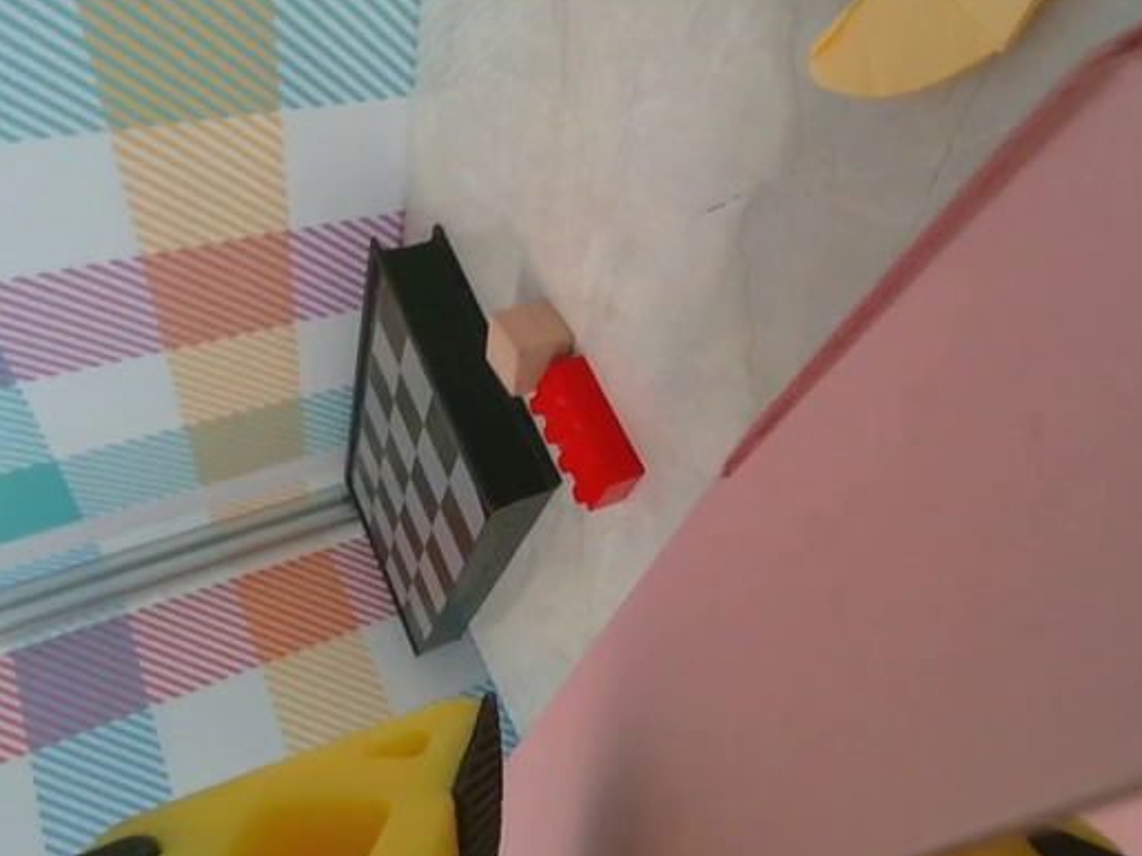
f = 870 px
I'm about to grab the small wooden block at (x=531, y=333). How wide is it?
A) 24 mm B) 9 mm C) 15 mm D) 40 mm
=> D) 40 mm
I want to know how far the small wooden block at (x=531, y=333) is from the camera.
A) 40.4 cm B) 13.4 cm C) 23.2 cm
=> A) 40.4 cm
